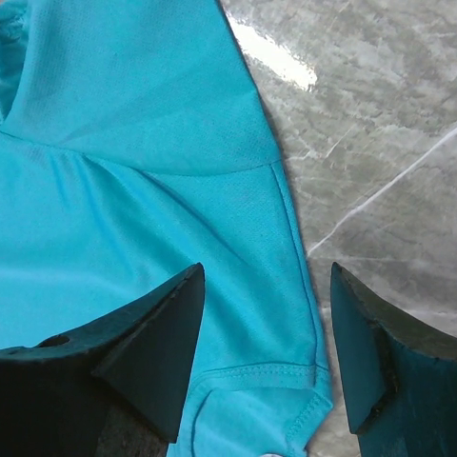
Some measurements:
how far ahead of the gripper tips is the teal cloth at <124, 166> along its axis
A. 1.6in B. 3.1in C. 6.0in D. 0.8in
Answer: B
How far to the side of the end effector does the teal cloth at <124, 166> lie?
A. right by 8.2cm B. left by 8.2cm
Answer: B
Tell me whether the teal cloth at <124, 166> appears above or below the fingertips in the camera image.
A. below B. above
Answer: B
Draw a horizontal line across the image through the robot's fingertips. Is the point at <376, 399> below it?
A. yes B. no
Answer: A
